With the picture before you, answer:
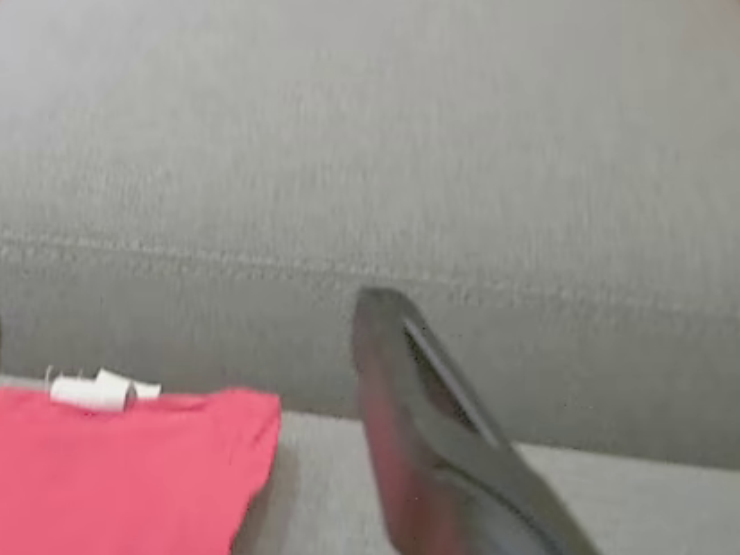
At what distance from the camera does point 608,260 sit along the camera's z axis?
1.414ft

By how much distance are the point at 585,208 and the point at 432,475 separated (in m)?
0.373

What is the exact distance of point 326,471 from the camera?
29.2cm

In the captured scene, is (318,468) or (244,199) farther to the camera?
(244,199)

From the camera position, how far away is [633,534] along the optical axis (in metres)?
0.293

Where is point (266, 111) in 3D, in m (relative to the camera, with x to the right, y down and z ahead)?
(-0.055, -0.088, 0.466)

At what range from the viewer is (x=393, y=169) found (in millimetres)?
447

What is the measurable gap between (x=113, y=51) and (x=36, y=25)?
74 mm

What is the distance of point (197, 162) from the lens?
438 mm

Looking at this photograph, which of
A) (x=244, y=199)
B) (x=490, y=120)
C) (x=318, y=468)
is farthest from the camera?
(x=490, y=120)

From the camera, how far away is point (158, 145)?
0.442 m

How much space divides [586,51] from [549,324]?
20.7cm

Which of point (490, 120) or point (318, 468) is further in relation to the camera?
point (490, 120)

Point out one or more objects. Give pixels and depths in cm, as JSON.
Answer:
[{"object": "small white tag", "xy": [101, 392], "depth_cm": 28.3}]

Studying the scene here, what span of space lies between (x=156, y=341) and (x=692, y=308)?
24.0 cm

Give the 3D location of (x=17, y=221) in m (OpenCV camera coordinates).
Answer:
(-0.173, -0.028, 0.412)

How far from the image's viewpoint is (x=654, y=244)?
0.440 m

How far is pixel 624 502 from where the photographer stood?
30.7 centimetres
